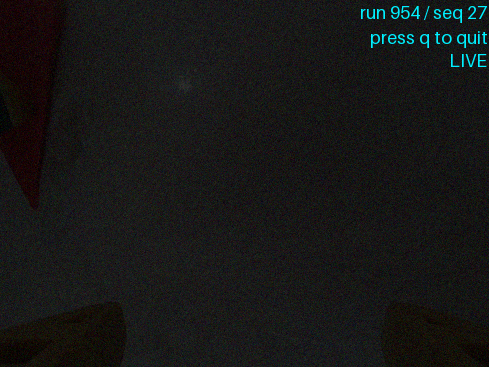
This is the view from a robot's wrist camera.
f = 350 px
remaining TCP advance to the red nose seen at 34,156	16.2cm.
